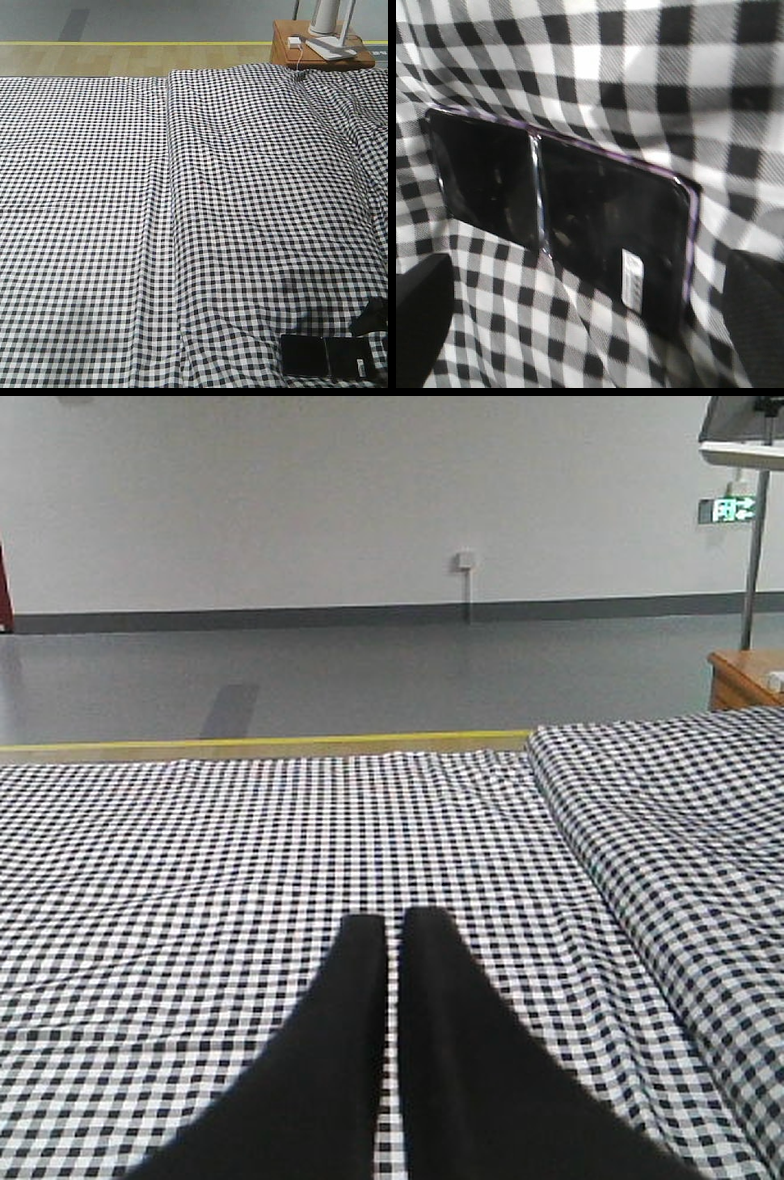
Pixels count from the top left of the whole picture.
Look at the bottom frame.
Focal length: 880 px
The sheet at column 202, row 877 appears at a camera distance of 110 cm.
The camera sees the spot at pixel column 524, row 1080 at a depth of 8 cm.
Between the spot at pixel column 467, row 930 and the spot at pixel column 557, row 1020, the greater distance from the camera belongs to the spot at pixel column 467, row 930.
From the spot at pixel column 351, row 481 to the sheet at column 202, row 877 it is 358 cm.
